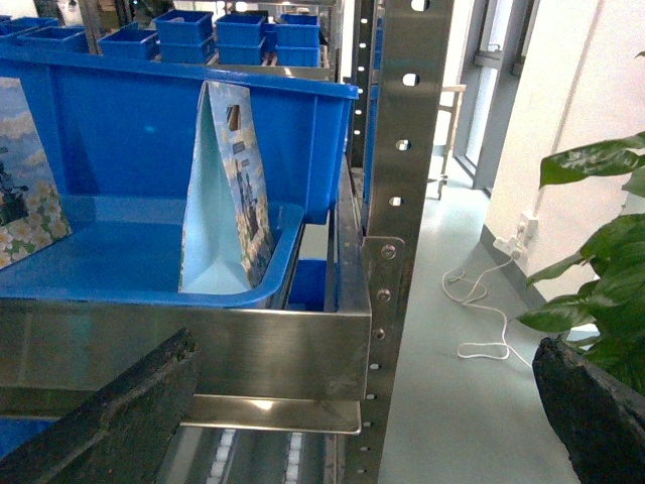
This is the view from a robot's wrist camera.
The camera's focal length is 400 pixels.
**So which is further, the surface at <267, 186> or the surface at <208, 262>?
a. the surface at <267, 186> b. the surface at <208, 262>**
a

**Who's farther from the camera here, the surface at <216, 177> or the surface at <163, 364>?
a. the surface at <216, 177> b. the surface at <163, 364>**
a

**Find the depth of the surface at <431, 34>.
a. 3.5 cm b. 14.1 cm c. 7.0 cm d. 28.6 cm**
d

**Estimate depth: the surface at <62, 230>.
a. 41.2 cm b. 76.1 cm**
a

